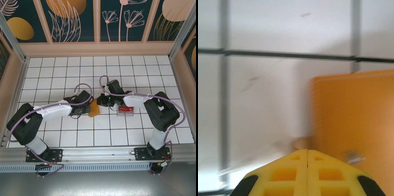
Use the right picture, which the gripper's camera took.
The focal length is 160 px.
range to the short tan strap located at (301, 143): 124 mm
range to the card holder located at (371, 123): 116 mm
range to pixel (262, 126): 121 mm
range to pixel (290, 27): 122 mm
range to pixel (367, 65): 129 mm
